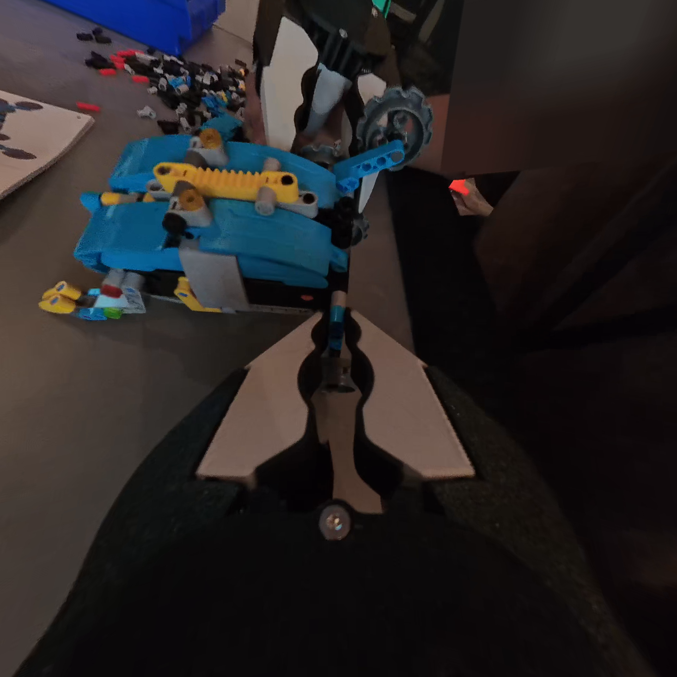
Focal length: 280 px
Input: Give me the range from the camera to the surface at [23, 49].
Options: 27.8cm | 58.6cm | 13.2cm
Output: 27.8cm
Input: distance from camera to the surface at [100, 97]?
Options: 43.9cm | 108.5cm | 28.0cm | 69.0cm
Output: 28.0cm
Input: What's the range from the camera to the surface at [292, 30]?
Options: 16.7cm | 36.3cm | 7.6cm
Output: 16.7cm
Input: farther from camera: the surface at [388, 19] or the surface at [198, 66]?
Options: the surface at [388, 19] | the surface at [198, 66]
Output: the surface at [388, 19]
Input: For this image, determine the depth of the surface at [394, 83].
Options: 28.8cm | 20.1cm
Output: 20.1cm
